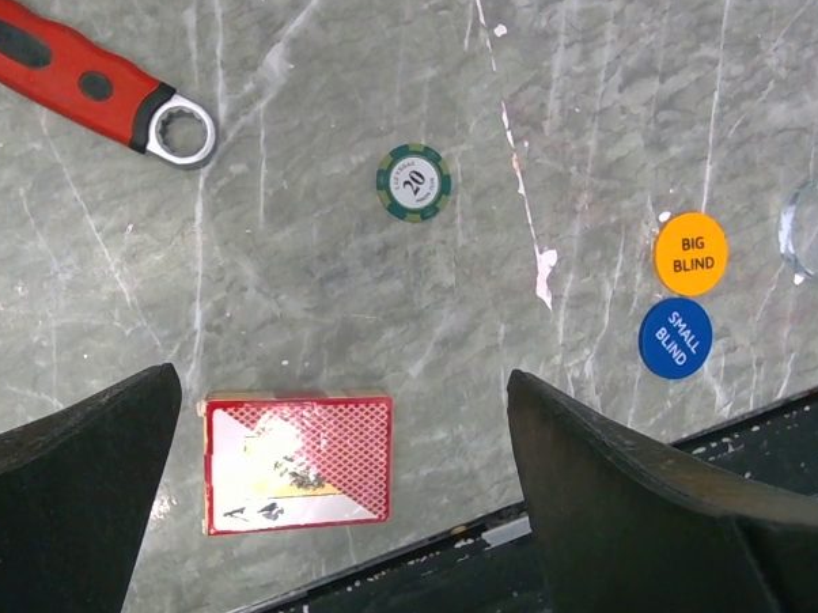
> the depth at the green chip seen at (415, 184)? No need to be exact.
Somewhere near 0.31m.
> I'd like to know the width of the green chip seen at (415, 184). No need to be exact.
It's about 0.04m across.
